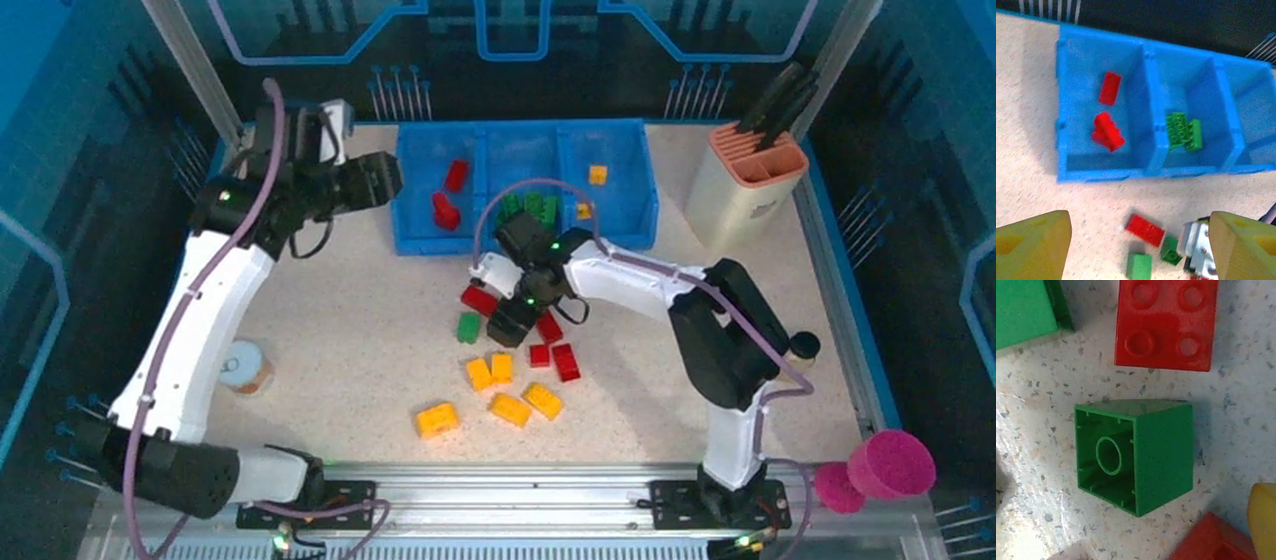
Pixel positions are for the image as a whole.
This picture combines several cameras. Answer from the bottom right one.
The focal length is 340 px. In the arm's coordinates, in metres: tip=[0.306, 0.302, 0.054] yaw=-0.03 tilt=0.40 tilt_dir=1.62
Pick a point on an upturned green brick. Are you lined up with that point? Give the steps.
Upturned green brick: pixel (1135, 454)
Where the gripper would land: (1117, 475)
Offset right in the image ≈ 0.006 m
Offset up in the image ≈ 0.010 m
Image right, in the arm's axes = (cos(yaw), sin(yaw)) = (cos(-0.03), sin(-0.03)) = (1.000, -0.030)
Image up, in the arm's axes = (-sin(yaw), cos(yaw)) = (0.030, 1.000)
Move = offset right × image right + offset up × image up = 0.006 × (1.000, -0.030) + 0.010 × (0.030, 1.000) = (0.006, 0.010) m
Target = tip + move = (0.306, 0.302) + (0.006, 0.010) = (0.312, 0.312) m
Length of the move = √(0.006² + 0.010²) = 0.012 m
Lined up (within 0.02 m)? 0.012 < 0.02, so yes
